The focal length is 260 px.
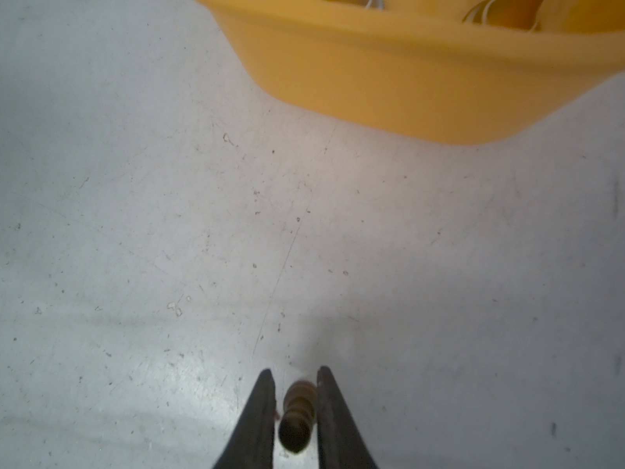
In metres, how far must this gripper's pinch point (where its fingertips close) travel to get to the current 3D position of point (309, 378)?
0.02

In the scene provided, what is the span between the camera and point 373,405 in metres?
0.11

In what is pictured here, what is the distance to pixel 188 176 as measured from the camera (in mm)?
133

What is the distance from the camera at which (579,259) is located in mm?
111

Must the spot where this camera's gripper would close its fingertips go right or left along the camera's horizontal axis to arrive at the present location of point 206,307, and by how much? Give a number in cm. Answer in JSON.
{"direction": "left", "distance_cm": 4.5}

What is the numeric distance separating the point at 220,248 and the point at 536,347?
0.14 m

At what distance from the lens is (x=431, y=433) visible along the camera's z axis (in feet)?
0.35

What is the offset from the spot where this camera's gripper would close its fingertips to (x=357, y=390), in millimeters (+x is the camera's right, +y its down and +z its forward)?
(25, 10, 17)

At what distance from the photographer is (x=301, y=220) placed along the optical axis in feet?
0.41

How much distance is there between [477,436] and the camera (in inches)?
4.18

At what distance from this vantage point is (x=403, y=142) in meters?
0.12

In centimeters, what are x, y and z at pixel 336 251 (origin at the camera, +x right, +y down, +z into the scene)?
(1.1, 0.7, 12.1)

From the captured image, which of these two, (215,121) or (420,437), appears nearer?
(420,437)

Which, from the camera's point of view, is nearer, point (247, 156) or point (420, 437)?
point (420, 437)

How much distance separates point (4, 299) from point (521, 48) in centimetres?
24.0

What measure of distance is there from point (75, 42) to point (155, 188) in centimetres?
11.2

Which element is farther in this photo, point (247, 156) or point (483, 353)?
point (247, 156)

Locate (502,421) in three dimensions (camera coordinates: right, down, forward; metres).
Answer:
(0.072, 0.067, 0.106)

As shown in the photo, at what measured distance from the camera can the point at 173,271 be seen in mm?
127

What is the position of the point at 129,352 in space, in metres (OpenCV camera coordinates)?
(-0.091, 0.054, 0.124)

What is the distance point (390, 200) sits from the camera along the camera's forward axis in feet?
0.40

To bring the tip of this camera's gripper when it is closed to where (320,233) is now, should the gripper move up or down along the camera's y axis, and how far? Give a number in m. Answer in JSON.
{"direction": "up", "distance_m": 0.051}

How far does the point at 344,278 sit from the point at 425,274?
0.112ft

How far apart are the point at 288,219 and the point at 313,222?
0.01 meters

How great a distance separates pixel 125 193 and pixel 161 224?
1.11 inches
